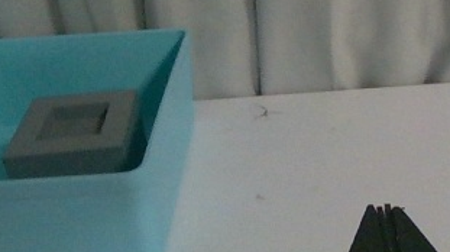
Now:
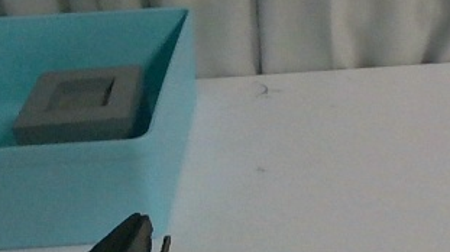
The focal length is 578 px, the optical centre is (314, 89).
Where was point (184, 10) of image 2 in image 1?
[181, 32]
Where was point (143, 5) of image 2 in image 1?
[139, 25]
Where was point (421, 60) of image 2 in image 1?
[424, 80]
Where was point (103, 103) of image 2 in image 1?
[97, 131]
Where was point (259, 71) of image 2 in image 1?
[258, 92]
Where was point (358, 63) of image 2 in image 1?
[359, 83]
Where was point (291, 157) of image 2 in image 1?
[291, 183]
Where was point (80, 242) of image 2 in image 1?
out of view
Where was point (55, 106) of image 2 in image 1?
[47, 134]
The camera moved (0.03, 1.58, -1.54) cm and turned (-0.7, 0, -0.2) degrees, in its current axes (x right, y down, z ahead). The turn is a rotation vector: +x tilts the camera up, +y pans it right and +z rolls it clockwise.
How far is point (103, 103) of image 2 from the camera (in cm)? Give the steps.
Match in image 1: (97, 131)
Lens distortion: small
Without the rotation = (97, 131) rotated by (0.7, 0, 0.2) degrees = (97, 123)
Parallax in y = 123 - 103 = 20 px
Pixels from centre = 123 - 89 = 34 px
Depth = (focal length * move down - pixels from centre * move ahead) / parallax = (578 * 1.58 - 34 * (-1.54)) / 20 = (913.24 - (-52.36)) / 20 = 965.6 / 20 = 48.3 cm
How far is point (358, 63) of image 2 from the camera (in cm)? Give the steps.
Match in image 1: (359, 83)
Lens distortion: small
Without the rotation = (359, 83) rotated by (0.7, 0, 0.2) degrees = (359, 76)
Parallax in y = 76 - 63 = 13 px
Pixels from centre = 76 - 89 = -13 px
Depth = (focal length * move down - pixels from centre * move ahead) / parallax = (578 * 1.58 - (-13) * (-1.54)) / 13 = (913.24 - 20.02) / 13 = 893.22 / 13 = 68.7 cm
